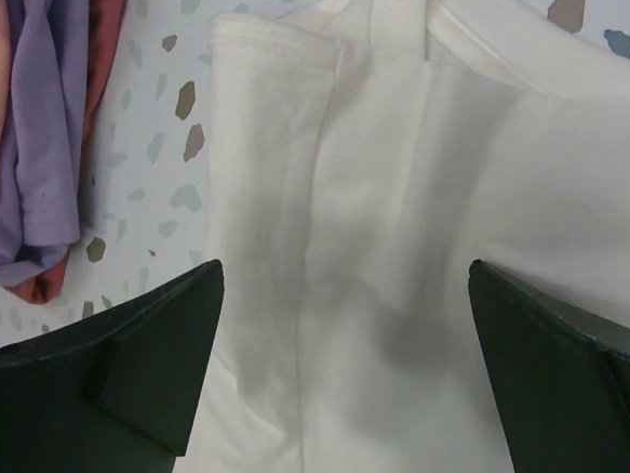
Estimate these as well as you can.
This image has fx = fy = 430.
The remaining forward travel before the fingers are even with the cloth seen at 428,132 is 0.053 m.
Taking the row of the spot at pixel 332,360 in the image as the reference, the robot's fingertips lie above it.
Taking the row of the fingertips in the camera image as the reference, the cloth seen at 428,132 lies above it.
